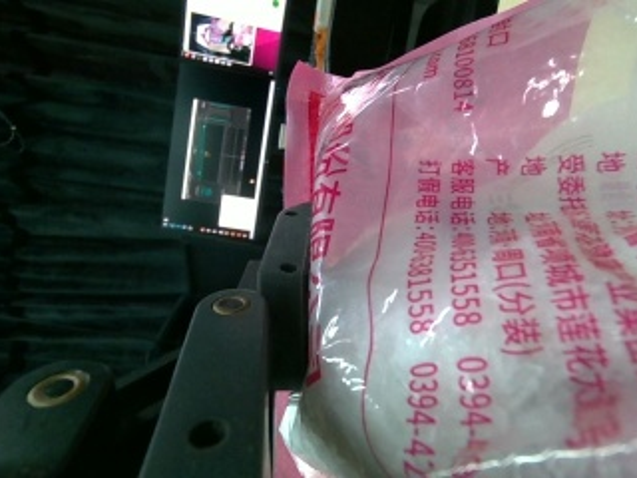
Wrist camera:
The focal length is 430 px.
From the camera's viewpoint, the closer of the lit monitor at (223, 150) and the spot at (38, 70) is the lit monitor at (223, 150).
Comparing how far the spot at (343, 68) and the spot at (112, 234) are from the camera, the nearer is the spot at (343, 68).
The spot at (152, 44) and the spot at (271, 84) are 0.69 metres apart.
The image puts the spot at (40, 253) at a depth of 2.14 metres.
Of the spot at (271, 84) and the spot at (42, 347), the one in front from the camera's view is the spot at (271, 84).
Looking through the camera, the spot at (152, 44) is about 1.97 metres away.
